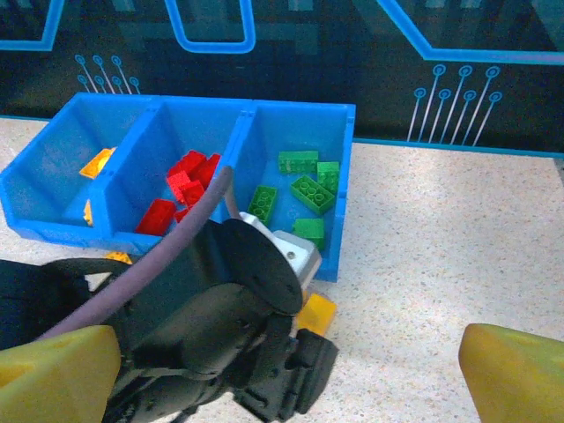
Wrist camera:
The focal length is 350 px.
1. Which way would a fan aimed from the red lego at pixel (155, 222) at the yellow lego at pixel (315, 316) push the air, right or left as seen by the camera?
right
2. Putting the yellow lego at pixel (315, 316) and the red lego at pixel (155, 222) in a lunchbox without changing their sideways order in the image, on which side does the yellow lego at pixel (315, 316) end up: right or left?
right
